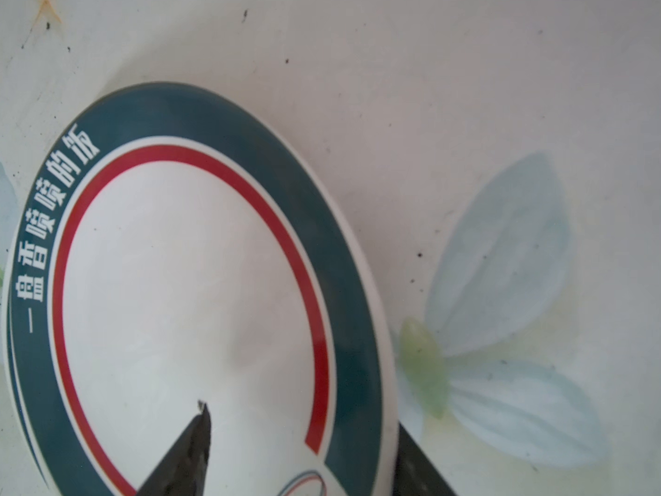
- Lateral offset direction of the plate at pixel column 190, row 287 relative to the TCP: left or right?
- Left, that's it.
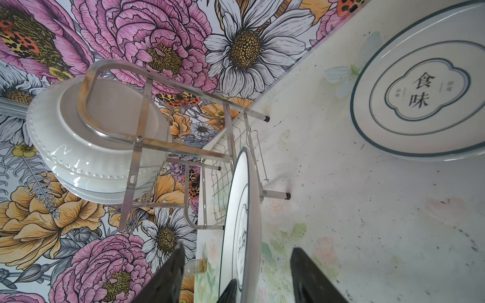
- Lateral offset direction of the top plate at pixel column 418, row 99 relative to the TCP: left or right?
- Right, that's it.
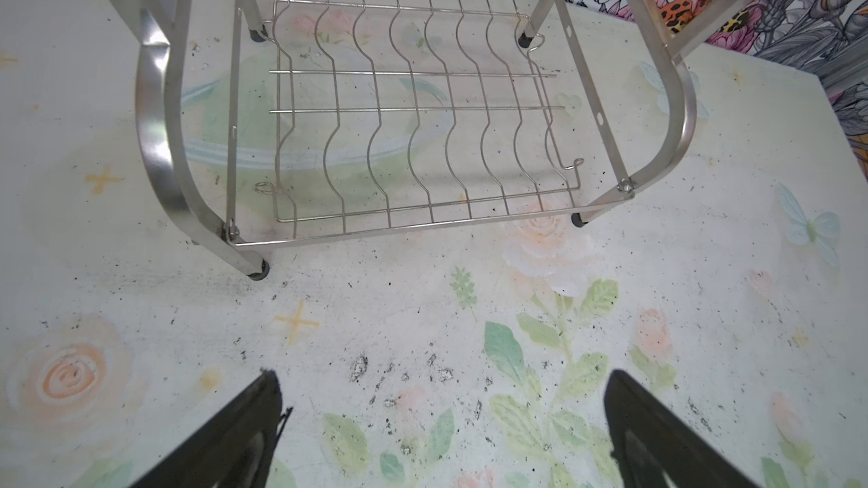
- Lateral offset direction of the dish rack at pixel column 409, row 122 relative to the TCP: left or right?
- Left, that's it.
